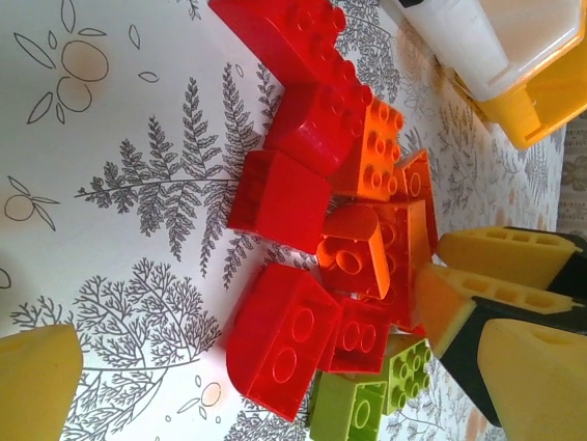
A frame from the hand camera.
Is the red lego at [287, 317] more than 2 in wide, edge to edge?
no
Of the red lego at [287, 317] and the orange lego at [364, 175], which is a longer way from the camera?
the orange lego
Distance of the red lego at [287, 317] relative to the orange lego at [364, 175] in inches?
2.9 in
